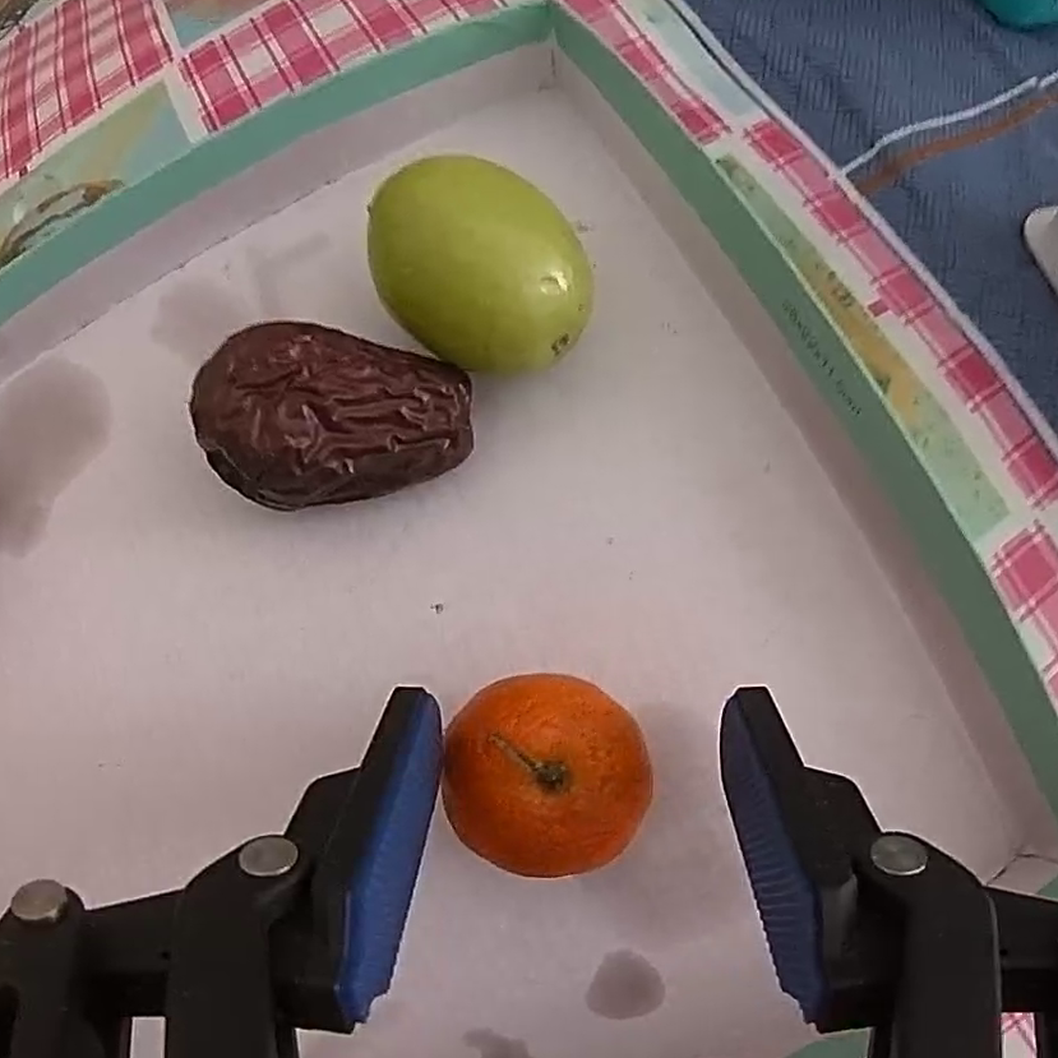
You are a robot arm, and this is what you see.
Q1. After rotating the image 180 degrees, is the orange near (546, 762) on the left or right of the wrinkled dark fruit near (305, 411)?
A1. left

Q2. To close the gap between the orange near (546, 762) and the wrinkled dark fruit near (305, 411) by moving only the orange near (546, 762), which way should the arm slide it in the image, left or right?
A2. left

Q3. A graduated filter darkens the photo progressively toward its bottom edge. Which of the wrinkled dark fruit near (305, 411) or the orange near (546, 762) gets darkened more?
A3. the orange

